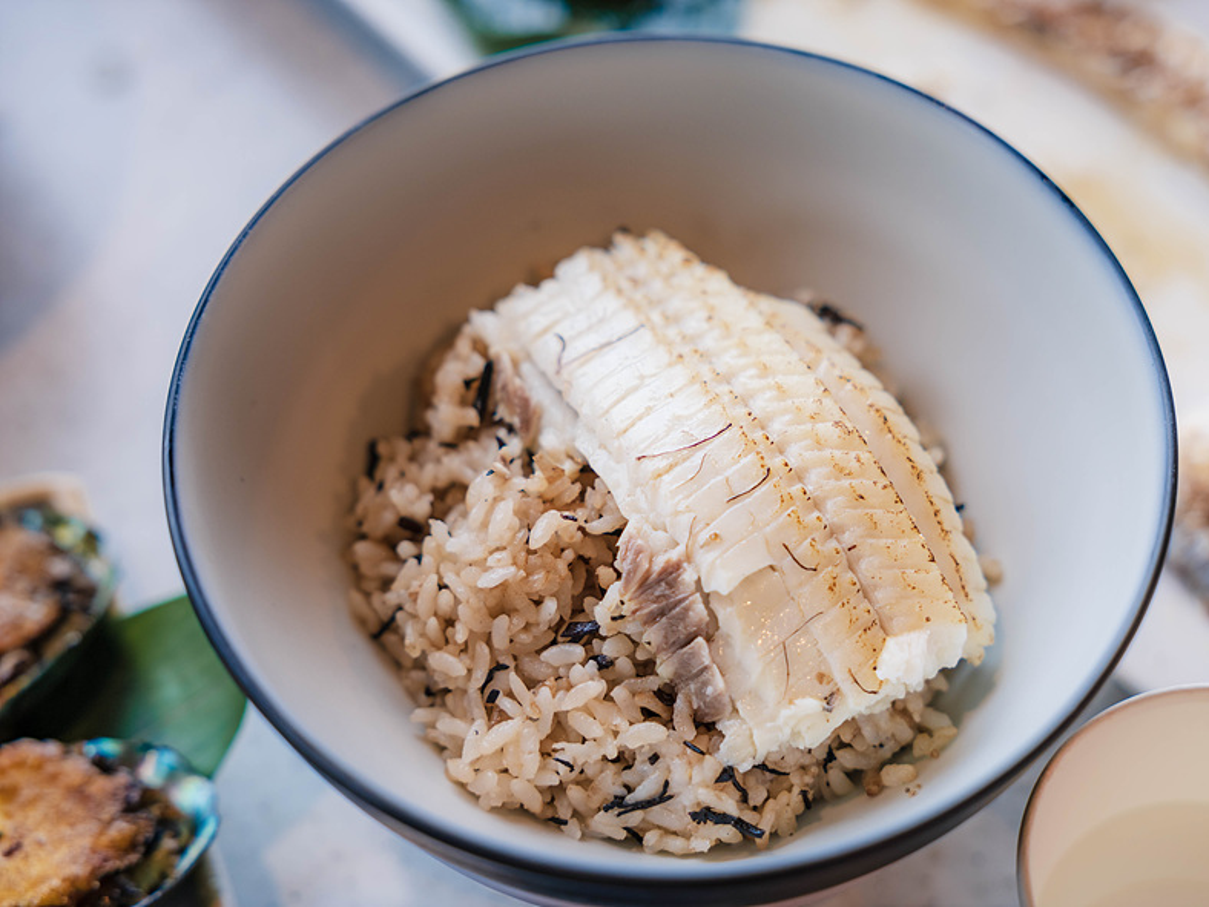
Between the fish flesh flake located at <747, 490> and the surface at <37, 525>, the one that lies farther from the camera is the surface at <37, 525>.
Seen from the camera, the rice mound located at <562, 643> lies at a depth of 157 mm.
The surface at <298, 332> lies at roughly 169 mm from the camera.
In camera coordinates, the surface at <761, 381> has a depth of 162 mm.
